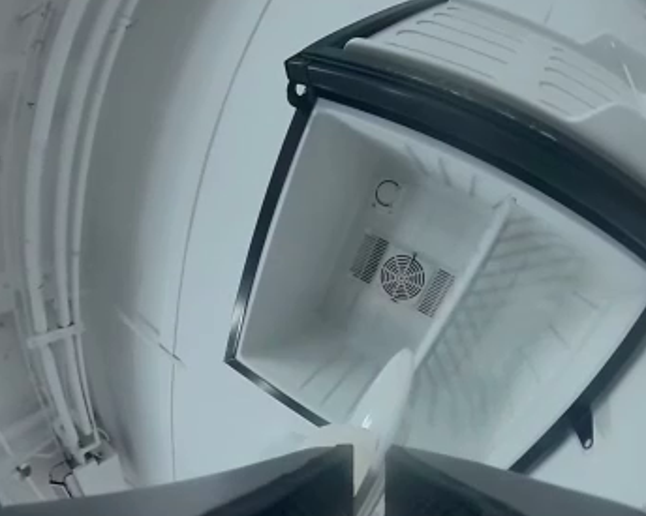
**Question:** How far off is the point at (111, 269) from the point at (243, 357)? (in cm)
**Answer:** roughly 189.4 cm

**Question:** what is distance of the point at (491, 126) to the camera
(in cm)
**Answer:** roughly 20.3 cm

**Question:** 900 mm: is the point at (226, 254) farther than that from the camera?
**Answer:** yes

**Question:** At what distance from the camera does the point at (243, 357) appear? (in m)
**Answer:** roughly 0.416 m

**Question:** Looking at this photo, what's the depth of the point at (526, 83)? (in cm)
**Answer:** roughly 23.6 cm

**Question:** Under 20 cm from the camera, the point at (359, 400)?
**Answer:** no

